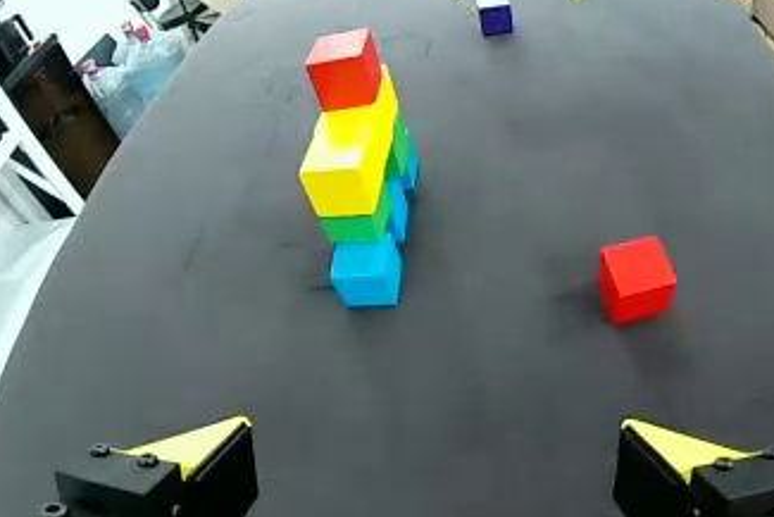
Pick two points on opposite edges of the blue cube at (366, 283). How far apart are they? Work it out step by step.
Actual size ≈ 3.4 cm
Opposite edges: (366, 244), (366, 306)
Size in pixels = 306 − 244 = 62 px
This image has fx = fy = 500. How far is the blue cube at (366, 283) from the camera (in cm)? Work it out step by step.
Distance = focal length × actual size / size in pixels = 500 × 3.4 / 62 = 27.4 cm
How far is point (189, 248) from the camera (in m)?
0.341
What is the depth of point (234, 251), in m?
0.330
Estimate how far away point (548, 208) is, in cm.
30.2
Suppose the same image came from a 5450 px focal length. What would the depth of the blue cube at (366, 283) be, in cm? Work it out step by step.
Distance = focal length × actual size / size in pixels = 5450 × 3.4 / 62 = 298.9 cm
